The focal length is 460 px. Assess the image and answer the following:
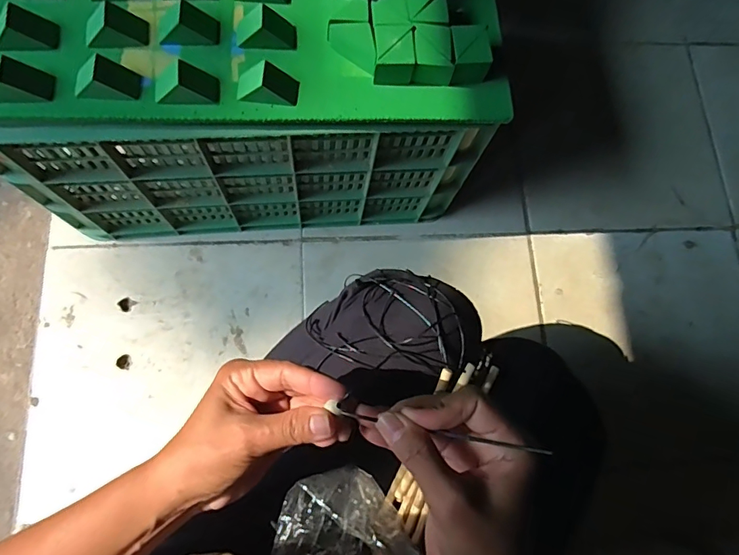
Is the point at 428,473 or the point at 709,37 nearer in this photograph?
the point at 428,473

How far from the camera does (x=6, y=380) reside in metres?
0.784

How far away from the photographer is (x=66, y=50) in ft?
1.550

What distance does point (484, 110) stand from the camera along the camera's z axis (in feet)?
1.629

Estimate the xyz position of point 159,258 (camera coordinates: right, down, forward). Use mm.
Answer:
(-338, -31, 744)

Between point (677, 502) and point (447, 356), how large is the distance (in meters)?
0.571

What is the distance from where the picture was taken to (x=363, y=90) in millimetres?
489

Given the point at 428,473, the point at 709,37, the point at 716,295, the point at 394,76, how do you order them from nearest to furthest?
the point at 428,473 → the point at 394,76 → the point at 716,295 → the point at 709,37

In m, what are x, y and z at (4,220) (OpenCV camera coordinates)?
(-0.679, -0.106, 0.860)

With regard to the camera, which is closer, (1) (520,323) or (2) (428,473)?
(2) (428,473)

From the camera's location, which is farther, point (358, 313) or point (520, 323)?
point (520, 323)

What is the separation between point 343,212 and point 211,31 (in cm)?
33.2

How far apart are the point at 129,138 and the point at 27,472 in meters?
0.510

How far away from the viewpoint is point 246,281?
0.746 metres

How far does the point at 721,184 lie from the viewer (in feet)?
2.886

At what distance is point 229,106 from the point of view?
47.3 centimetres

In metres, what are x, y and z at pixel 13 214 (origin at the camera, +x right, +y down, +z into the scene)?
(-0.663, -0.118, 0.862)

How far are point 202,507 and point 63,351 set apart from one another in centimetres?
54.1

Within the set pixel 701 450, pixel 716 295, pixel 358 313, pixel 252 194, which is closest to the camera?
pixel 358 313

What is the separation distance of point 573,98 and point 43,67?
2.683ft

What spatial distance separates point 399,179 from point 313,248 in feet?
0.669

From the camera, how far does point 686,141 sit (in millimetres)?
901

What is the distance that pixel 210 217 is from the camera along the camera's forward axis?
0.723m
